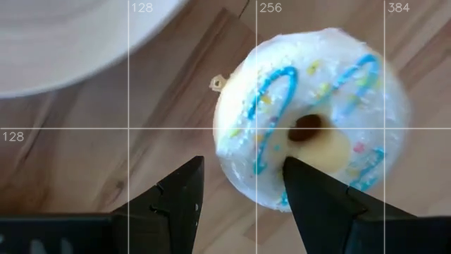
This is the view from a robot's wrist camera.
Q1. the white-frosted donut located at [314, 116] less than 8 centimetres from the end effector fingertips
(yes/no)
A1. Yes.

